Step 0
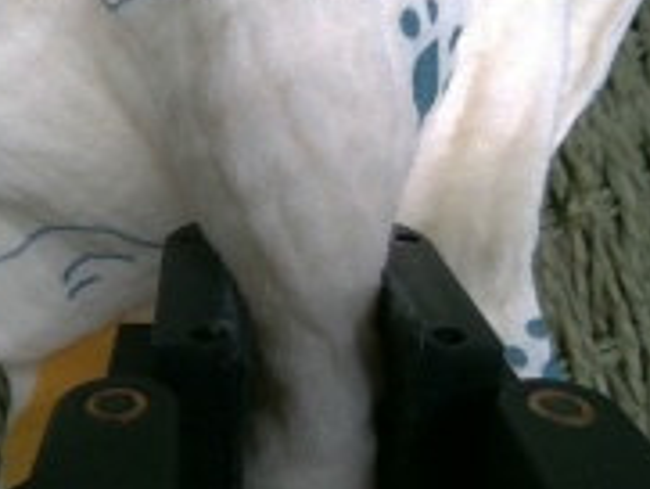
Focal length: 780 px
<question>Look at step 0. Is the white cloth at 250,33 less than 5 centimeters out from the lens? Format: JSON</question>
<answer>{"estimate": false}</answer>
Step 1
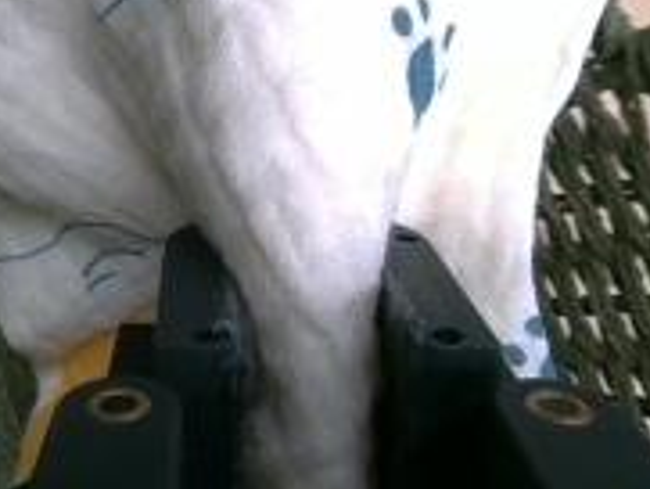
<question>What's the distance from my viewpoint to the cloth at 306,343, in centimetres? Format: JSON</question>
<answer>{"estimate_cm": 8.6}</answer>
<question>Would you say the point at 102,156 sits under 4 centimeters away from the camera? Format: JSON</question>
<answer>{"estimate": false}</answer>
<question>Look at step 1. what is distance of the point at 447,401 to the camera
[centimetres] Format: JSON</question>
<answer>{"estimate_cm": 7.8}</answer>
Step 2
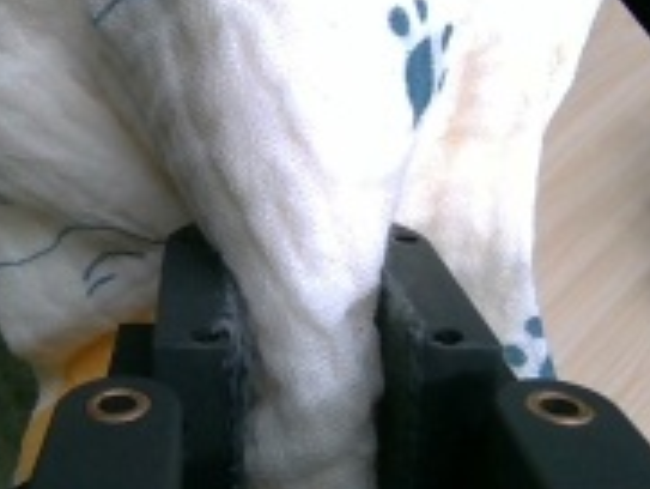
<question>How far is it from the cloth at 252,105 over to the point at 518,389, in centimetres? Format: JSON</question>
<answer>{"estimate_cm": 3.9}</answer>
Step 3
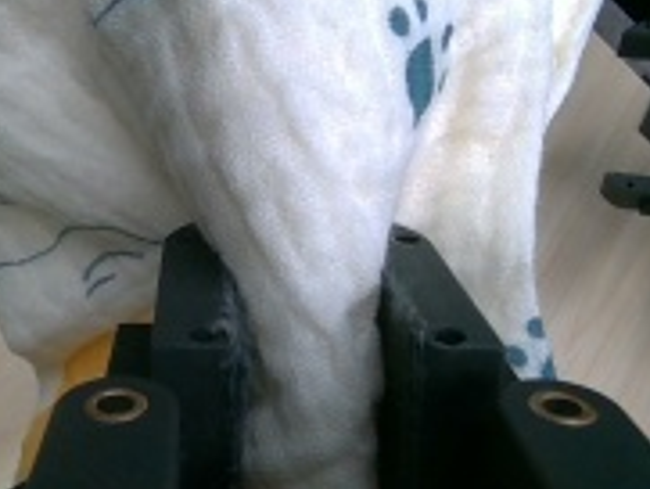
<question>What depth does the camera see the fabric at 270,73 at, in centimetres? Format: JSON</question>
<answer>{"estimate_cm": 8.1}</answer>
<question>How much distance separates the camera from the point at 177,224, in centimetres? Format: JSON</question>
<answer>{"estimate_cm": 9.6}</answer>
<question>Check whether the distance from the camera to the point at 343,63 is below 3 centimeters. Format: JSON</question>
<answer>{"estimate": false}</answer>
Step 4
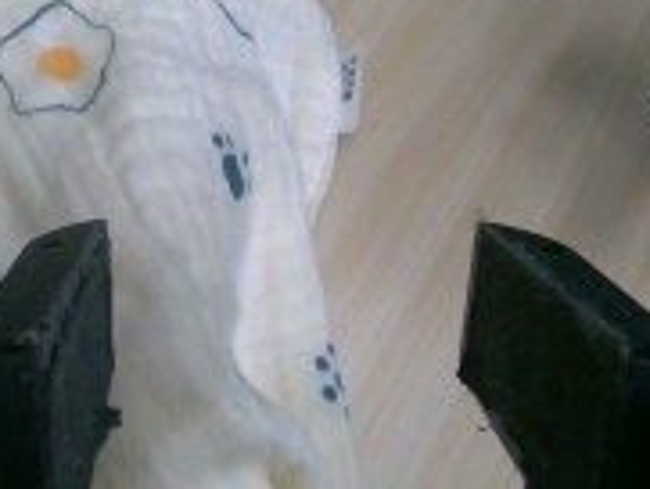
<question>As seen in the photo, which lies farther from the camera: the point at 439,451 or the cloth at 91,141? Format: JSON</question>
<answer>{"estimate": "point at 439,451"}</answer>
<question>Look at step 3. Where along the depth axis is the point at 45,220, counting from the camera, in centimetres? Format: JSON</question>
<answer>{"estimate_cm": 10.0}</answer>
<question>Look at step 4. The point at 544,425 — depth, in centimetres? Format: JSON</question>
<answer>{"estimate_cm": 8.9}</answer>
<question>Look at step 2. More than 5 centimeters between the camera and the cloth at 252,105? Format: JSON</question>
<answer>{"estimate": true}</answer>
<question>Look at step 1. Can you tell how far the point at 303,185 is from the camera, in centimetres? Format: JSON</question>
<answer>{"estimate_cm": 8.4}</answer>
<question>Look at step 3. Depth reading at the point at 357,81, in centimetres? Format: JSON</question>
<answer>{"estimate_cm": 8.4}</answer>
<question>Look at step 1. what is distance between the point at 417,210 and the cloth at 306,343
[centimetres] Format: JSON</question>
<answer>{"estimate_cm": 2.7}</answer>
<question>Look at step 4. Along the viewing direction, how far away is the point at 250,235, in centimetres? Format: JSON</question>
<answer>{"estimate_cm": 17.0}</answer>
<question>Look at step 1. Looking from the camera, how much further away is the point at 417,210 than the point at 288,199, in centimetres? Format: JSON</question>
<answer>{"estimate_cm": 2.0}</answer>
